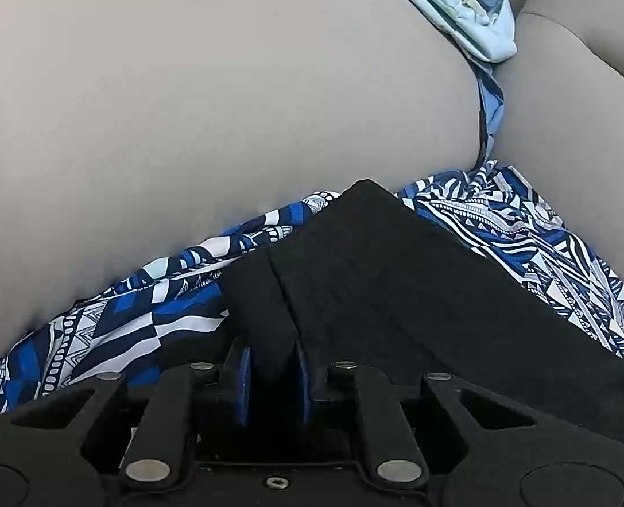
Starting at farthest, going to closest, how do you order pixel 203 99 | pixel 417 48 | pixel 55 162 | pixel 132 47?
pixel 417 48 > pixel 203 99 > pixel 132 47 > pixel 55 162

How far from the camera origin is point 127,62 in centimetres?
16.7

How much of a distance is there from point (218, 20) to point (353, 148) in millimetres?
128

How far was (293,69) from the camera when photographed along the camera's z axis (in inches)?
9.59

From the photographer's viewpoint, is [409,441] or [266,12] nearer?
[409,441]

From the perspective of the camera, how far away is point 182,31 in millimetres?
189

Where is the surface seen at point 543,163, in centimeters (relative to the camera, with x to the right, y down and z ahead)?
(30.1, -11.3, 48.8)

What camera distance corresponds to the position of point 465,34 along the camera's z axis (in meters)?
0.44

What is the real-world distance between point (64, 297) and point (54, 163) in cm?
5.5

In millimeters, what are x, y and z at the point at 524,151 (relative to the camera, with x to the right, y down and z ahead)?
(280, -131, 499)

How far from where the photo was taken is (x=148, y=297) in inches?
6.89

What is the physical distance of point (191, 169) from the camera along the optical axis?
19.2 centimetres

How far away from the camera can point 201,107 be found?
195 millimetres

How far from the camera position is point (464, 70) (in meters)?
0.46

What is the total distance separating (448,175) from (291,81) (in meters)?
0.23

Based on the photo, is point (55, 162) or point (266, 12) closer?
point (55, 162)

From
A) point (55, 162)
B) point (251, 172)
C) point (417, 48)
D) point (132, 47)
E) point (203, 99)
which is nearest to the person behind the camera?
point (55, 162)

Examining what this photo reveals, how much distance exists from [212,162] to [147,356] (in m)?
0.10

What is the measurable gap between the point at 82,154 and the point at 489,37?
1.656ft

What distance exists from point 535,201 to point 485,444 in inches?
20.03

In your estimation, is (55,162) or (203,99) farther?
(203,99)

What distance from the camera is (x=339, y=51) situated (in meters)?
0.28

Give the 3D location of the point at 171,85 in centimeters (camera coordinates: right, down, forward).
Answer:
(-6.5, -7.9, 18.3)
